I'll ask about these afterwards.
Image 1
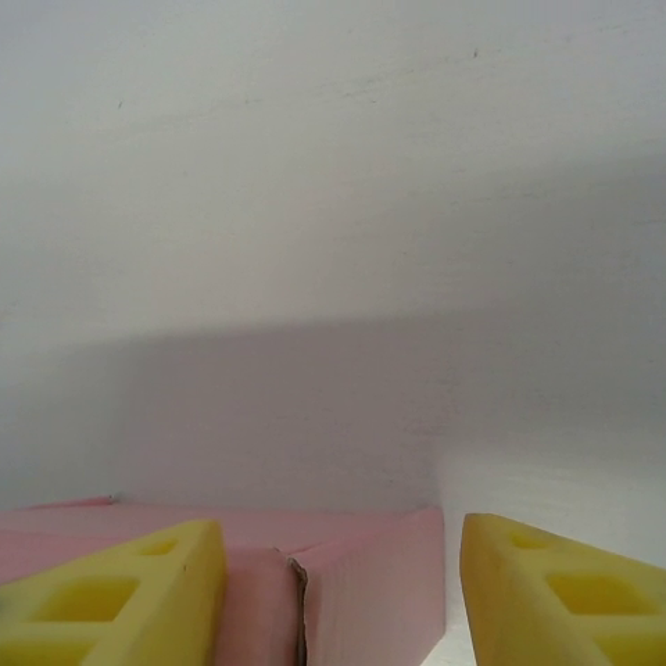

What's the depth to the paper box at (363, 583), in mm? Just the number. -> 114
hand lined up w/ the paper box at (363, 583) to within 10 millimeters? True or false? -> false
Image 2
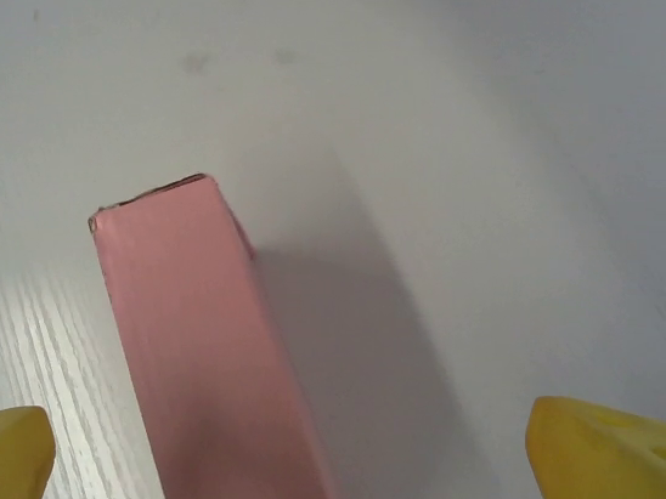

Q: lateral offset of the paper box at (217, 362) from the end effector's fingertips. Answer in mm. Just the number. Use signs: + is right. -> -18
